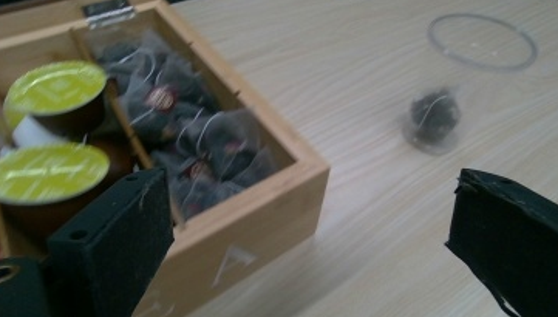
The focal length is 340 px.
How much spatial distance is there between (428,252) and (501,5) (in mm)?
429

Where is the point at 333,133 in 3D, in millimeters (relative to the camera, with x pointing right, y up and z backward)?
(48, 22, -300)

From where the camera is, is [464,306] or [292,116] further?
[292,116]

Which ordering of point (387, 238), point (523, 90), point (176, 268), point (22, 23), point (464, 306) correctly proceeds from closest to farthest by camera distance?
point (176, 268) → point (464, 306) → point (387, 238) → point (22, 23) → point (523, 90)

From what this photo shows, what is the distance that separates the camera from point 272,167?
198 millimetres

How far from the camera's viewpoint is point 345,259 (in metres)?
0.222

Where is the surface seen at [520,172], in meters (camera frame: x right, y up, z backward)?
(0.201, -0.012, -0.276)

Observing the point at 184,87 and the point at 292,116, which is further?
the point at 292,116

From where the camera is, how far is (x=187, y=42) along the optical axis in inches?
10.11

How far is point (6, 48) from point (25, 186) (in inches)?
6.29

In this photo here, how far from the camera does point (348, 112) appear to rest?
0.319 metres

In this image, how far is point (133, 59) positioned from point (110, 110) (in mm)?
57

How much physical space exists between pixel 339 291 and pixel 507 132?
227 mm

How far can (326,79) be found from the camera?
1.153ft

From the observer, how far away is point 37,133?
220mm

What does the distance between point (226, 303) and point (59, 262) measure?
15.8 centimetres

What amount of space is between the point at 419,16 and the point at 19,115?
1.491 ft

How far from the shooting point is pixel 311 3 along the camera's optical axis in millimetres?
462

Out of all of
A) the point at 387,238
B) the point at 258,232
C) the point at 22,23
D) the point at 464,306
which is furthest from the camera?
the point at 22,23

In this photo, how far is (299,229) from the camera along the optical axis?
210mm

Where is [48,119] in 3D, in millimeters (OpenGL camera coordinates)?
(-132, 22, -193)

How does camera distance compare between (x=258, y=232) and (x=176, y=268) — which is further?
(x=258, y=232)

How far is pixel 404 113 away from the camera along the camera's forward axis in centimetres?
31.9
